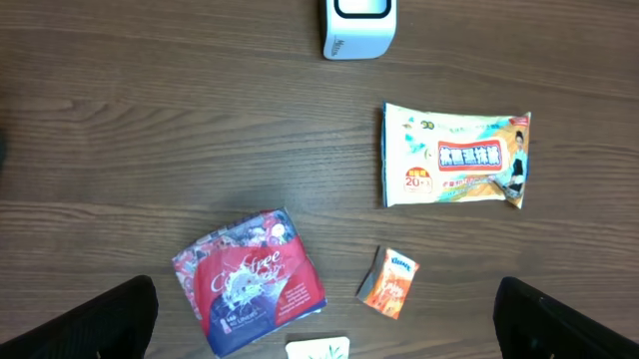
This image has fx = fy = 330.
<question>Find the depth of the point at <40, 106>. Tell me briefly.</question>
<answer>Estimated at 0.382 m.</answer>
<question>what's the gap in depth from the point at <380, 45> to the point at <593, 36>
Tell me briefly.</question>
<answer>Something like 0.107 m.</answer>
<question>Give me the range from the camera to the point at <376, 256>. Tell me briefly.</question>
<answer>The point at <376, 256> sits about 0.422 m away.</answer>
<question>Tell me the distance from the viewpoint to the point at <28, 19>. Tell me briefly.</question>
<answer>Estimated at 0.392 m.</answer>
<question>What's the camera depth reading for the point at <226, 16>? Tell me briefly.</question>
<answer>0.434 m, roughly.</answer>
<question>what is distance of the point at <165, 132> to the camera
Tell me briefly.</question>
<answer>0.402 m.</answer>
